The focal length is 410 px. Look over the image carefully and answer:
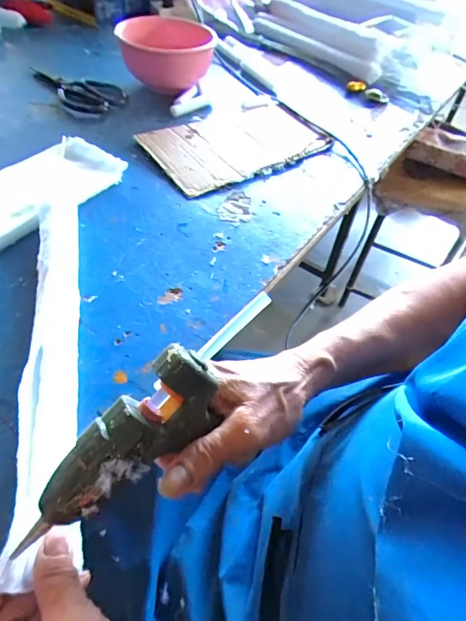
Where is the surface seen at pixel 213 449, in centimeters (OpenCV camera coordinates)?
(-1.1, 7.6, 22.3)

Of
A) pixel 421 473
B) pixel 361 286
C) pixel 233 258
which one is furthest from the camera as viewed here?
pixel 361 286

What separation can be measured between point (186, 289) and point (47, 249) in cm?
12.8

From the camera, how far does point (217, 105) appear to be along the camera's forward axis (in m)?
0.624

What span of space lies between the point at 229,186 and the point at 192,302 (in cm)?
19.1

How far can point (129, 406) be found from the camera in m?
0.208

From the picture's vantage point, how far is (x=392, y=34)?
0.745 m

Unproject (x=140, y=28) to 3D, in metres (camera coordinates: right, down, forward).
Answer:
(-0.145, -0.440, 0.635)

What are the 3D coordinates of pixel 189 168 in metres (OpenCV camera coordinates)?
(-0.054, -0.178, 0.509)

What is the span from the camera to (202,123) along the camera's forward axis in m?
0.590

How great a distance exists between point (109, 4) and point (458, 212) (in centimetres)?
85.8

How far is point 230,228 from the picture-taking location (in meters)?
0.448

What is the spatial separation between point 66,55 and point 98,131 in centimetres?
28.2

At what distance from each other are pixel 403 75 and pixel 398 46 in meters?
0.055

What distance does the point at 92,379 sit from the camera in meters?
0.315

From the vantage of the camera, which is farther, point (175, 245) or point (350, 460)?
point (175, 245)

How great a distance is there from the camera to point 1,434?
28.2 centimetres

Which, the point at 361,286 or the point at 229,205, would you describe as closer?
the point at 229,205

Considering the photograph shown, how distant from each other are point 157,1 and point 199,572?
3.421 feet

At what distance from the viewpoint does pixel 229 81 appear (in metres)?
0.710

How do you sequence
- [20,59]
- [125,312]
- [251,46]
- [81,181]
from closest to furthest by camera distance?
[125,312] < [81,181] < [20,59] < [251,46]

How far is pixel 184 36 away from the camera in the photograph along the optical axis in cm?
67.2

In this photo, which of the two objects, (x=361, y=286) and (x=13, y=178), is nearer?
(x=13, y=178)
